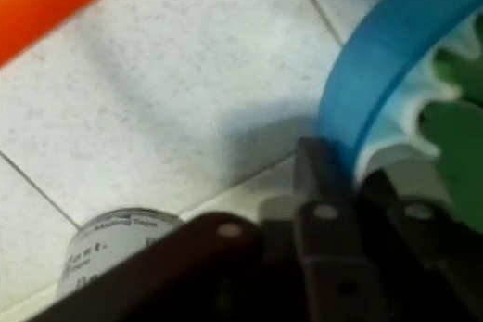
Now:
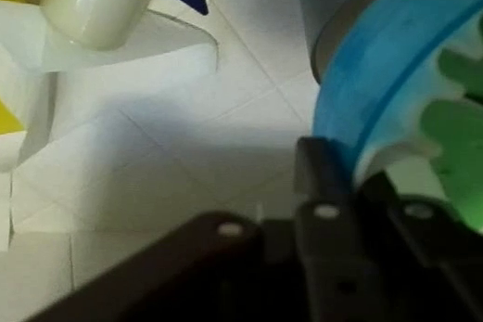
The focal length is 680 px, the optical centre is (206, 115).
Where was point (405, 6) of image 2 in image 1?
moved
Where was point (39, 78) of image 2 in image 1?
out of view
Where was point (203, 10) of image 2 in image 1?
out of view
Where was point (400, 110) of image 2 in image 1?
moved
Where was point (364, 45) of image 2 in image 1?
moved
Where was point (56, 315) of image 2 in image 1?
on the gripper
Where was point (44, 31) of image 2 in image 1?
out of view
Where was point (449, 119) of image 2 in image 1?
moved
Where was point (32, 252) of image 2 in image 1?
out of view
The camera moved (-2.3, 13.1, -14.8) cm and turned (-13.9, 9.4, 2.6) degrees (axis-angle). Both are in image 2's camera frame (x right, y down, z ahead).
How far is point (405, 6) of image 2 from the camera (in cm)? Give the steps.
Same point in image 1: it moved, so can't triangulate
Depth by eye ≈ 15.3 cm
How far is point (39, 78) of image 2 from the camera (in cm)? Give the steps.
Same point in image 1: out of view, so can't triangulate
Depth by eye ≈ 41.3 cm
